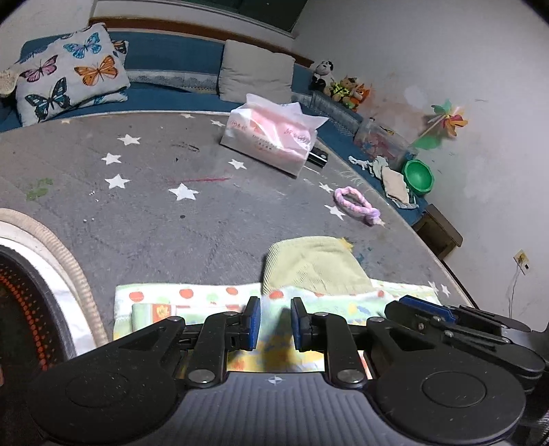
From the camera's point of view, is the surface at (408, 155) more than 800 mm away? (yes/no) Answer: Yes.
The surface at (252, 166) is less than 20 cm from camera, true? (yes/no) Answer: No.
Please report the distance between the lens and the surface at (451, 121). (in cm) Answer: Looks like 128.7 cm.
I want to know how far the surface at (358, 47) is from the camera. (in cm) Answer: Approximately 166.2 cm.
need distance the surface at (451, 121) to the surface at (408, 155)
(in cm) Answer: Estimated: 43.0 cm.
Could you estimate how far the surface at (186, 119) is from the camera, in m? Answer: Approximately 0.358 m.
